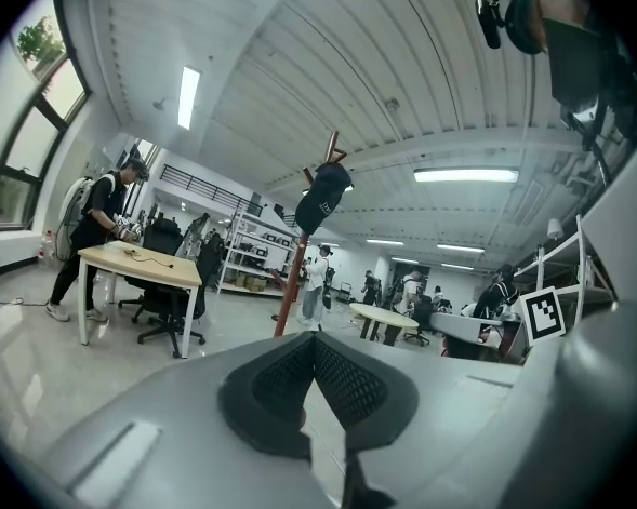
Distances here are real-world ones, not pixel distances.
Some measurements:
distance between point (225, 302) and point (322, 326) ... 1.91 m.
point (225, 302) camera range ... 2.70 m.
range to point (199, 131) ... 1.89 m.
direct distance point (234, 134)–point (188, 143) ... 1.12 m.
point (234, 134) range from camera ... 2.14 m.
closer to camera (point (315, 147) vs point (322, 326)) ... Point (315, 147).
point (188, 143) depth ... 2.24 m.
